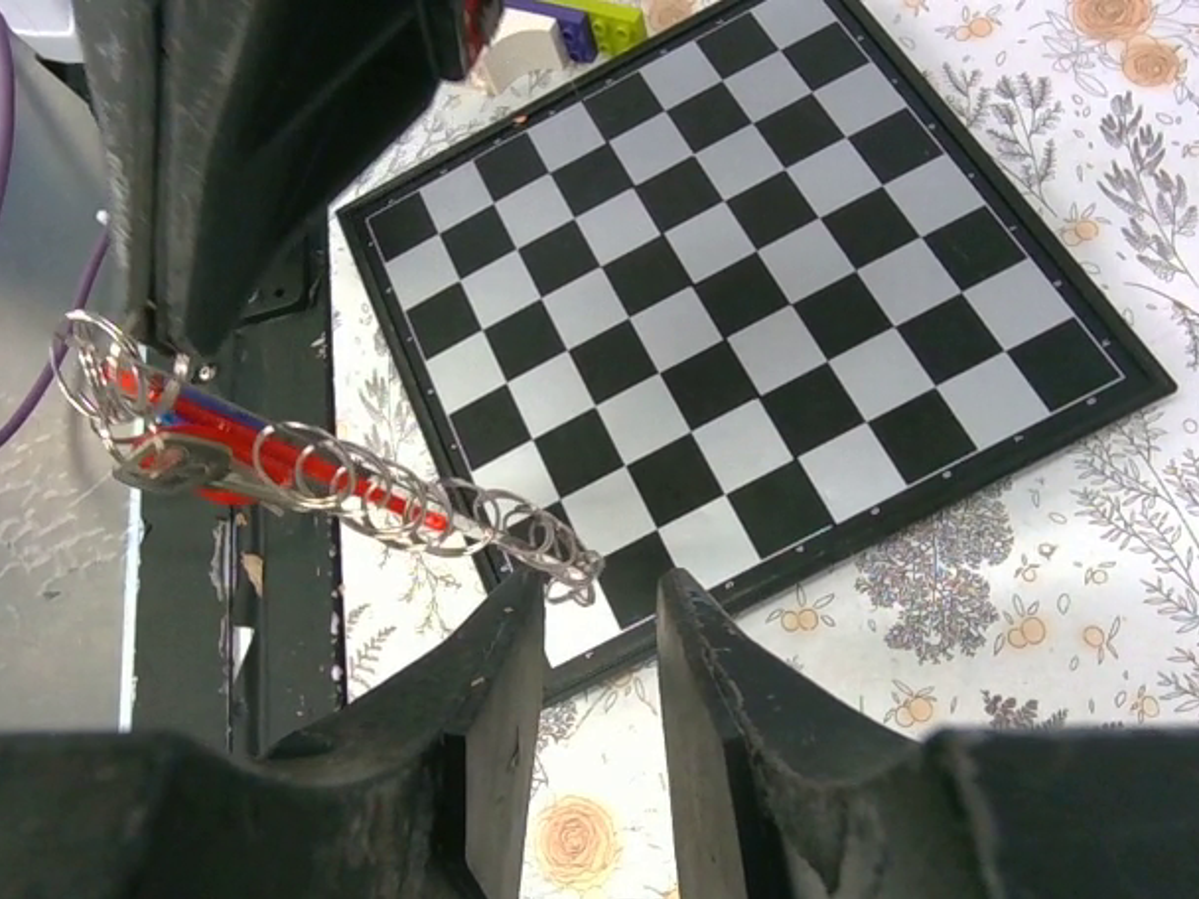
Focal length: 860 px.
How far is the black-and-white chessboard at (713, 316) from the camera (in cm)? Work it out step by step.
Physical span ≈ 31.3 cm
Endpoints: (438, 458), (996, 172)
Apparent span = √((996 - 438)² + (458 - 172)²) = 627 px
Depth = focal length · physical span / apparent span = 860 · 31.3 / 627 = 42.9 cm
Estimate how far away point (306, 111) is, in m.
0.159
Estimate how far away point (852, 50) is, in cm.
45.9
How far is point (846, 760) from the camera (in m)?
0.071
